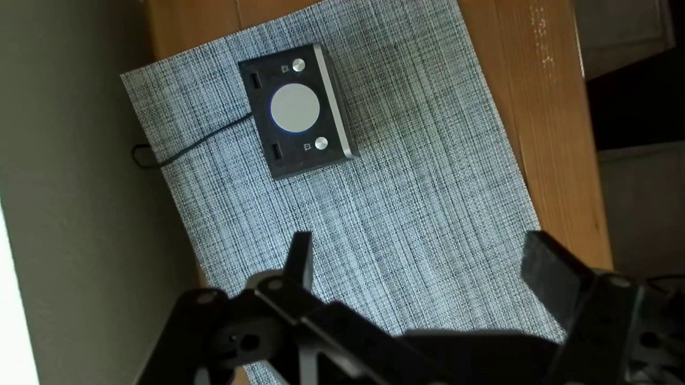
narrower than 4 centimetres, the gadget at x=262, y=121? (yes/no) No
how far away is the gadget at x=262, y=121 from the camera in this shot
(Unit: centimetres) 31.8 centimetres
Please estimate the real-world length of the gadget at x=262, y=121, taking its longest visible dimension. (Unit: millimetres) 100 millimetres
